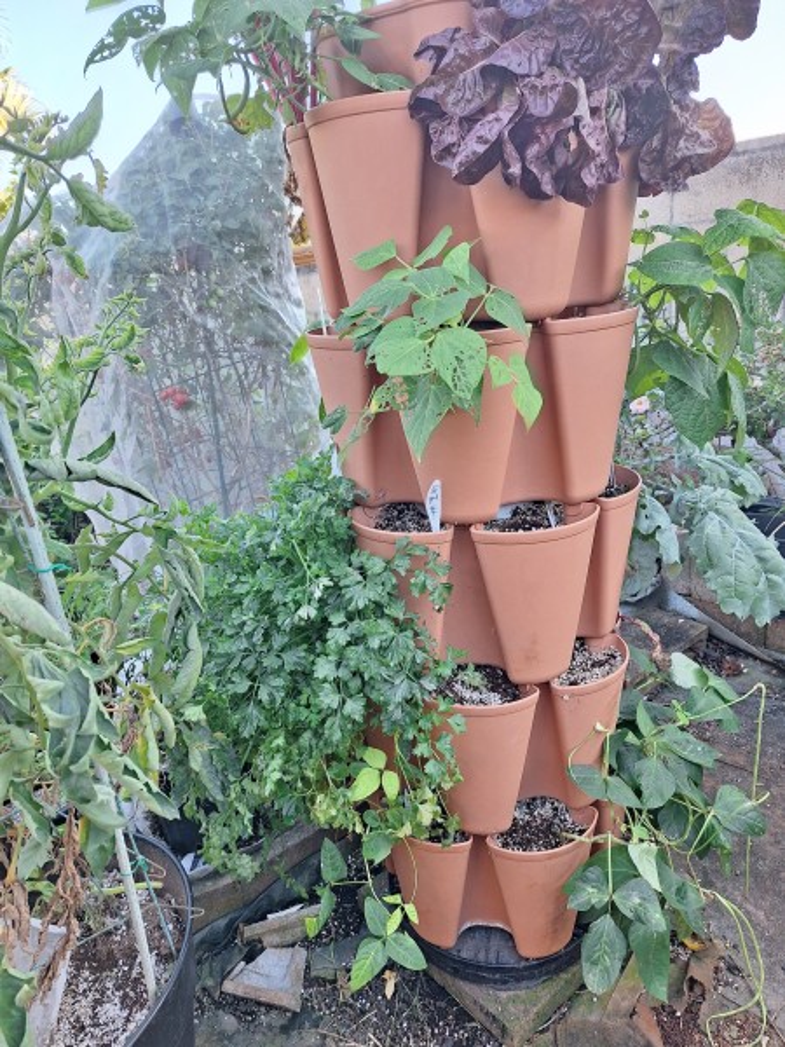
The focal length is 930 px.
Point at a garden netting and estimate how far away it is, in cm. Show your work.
Location: (199, 313)
Opposite edges: (196, 103), (220, 512)
Size in pixels = √((220 - 196)² + (512 - 103)²) = 410 px
True size ≈ 106.7 cm
Distance = focal length · true size / size in pixels = 930 · 106.7 / 410 = 242.0 cm
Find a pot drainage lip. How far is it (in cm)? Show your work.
Location: (498, 958)
Opposite edges: (424, 953), (576, 962)
Size in pixels = √((576 - 424)² + (962 - 953)²) = 152 px
True size ≈ 25.0 cm
Distance = focal length · true size / size in pixels = 930 · 25.0 / 152 = 153.0 cm
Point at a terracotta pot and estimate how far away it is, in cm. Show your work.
Location: (368, 177)
Opposite edges: (365, 95), (372, 281)
Size in pixels = √((372 - 365)² + (281 - 95)²) = 186 px
True size ≈ 24.3 cm
Distance = focal length · true size / size in pixels = 930 · 24.3 / 186 = 121.5 cm
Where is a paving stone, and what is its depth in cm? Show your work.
Location: (511, 1004)
Opposite edges: (428, 972), (564, 1002)
Size in pixels = √((564 - 428)² + (1002 - 972)²) = 139 px
True size ≈ 22.4 cm
Distance = focal length · true size / size in pixels = 930 · 22.4 / 139 = 149.9 cm
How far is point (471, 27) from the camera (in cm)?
115.8
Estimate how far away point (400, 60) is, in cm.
120.7
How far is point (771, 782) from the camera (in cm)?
197.3
